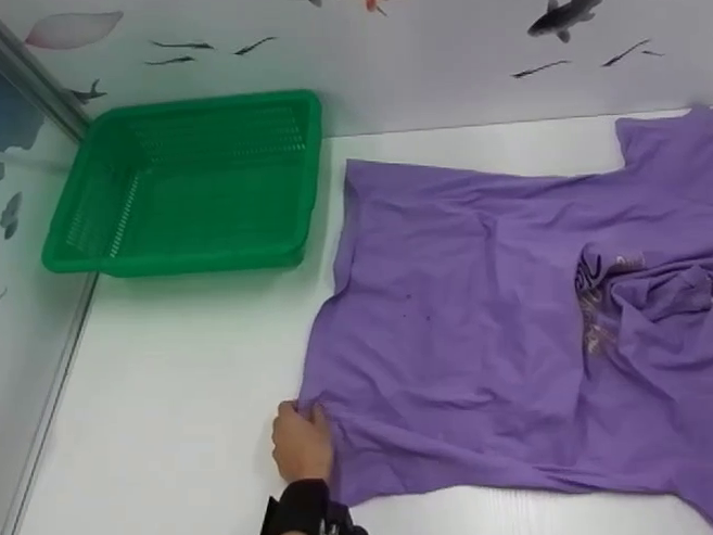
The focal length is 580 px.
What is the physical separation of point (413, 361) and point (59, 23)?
0.619m

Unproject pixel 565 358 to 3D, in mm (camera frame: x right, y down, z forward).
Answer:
(234, 102, 634)

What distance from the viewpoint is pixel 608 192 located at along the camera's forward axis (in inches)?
29.43

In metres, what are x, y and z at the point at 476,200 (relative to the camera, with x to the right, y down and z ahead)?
(0.168, -0.093, 0.787)

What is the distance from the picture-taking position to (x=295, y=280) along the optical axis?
31.85 inches

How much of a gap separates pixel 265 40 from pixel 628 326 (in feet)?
1.913

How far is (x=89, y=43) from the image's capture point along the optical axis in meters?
0.790

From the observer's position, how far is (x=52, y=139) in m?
0.869

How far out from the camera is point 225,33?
30.01 inches

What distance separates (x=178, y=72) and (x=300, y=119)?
0.181 meters

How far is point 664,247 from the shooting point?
663mm

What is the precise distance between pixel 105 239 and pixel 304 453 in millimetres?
470

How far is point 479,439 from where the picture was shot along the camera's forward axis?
0.656 m

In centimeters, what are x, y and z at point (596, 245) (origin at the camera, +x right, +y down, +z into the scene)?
(28.9, -2.6, 66.6)

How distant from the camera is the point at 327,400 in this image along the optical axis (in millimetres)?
707

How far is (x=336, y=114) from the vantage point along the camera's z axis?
2.798ft
